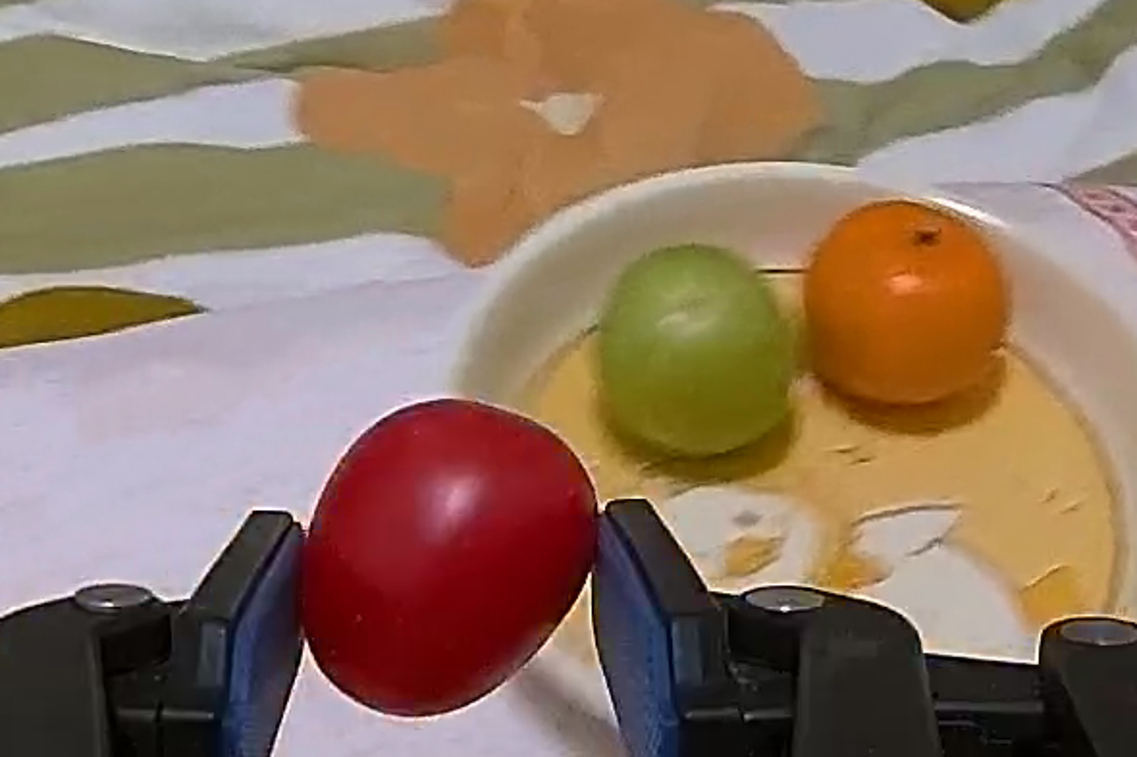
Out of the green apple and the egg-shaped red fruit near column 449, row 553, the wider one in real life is the green apple.
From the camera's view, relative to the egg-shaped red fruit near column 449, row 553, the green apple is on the right.
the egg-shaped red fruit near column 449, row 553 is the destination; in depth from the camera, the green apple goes closer
